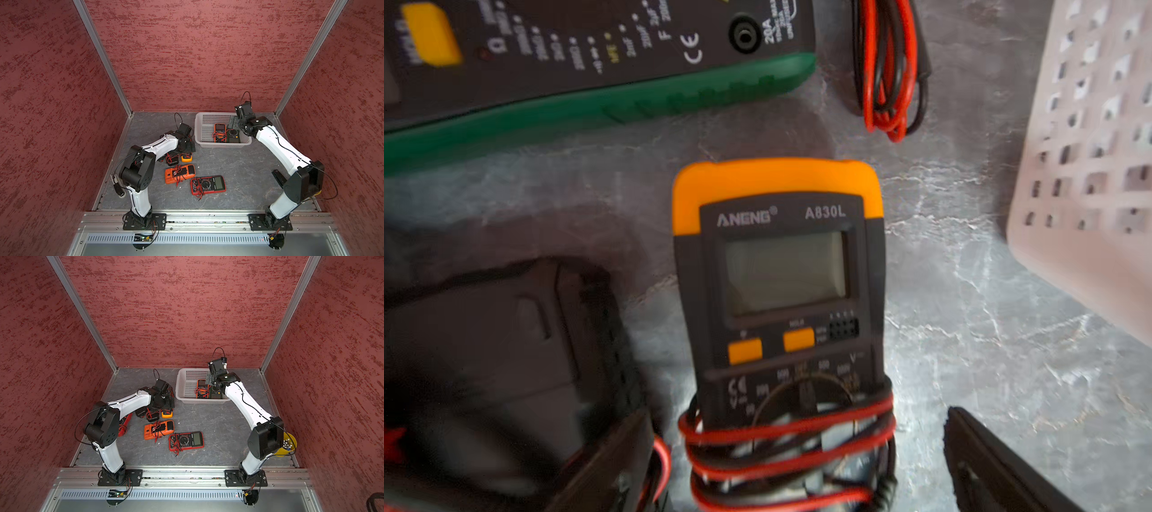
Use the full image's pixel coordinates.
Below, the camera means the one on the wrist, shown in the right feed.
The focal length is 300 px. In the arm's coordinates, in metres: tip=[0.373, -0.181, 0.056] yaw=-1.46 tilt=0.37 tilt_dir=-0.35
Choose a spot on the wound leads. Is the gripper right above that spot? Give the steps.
Wound leads: pixel (795, 460)
Spot straight below the gripper: (796, 424)
Error right in the image ~ -0.002 m
Error up in the image ~ -0.006 m
Image right, in the arm's axes = (cos(yaw), sin(yaw)) = (cos(-1.46), sin(-1.46)) = (0.111, -0.994)
Image up, in the arm's axes = (-sin(yaw), cos(yaw)) = (0.994, 0.111)
Move = error right * image right + error up * image up = -0.002 * (0.111, -0.994) + (-0.006) * (0.994, 0.111) = (-0.006, 0.001) m
Goal = tip + move = (0.373, -0.181) + (-0.006, 0.001) = (0.367, -0.180) m
Distance to move = sqrt((-0.006)**2 + 0.001**2) = 0.006 m
Lined up (within 0.02 m)? 0.006 < 0.02, so yes
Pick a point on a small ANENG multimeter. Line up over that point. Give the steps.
Small ANENG multimeter: pixel (778, 265)
Spot straight below the gripper: (796, 424)
Error right in the image ~ -0.004 m
Error up in the image ~ 0.047 m
Image right, in the arm's axes = (cos(yaw), sin(yaw)) = (cos(-1.46), sin(-1.46)) = (0.111, -0.994)
Image up, in the arm's axes = (-sin(yaw), cos(yaw)) = (0.994, 0.111)
Move = error right * image right + error up * image up = -0.004 * (0.111, -0.994) + 0.047 * (0.994, 0.111) = (0.046, 0.009) m
Goal = tip + move = (0.373, -0.181) + (0.046, 0.009) = (0.419, -0.172) m
Distance to move = sqrt(0.046**2 + 0.009**2) = 0.047 m
Lined up before the move (within 0.02 m)? 0.047 >= 0.02, so no
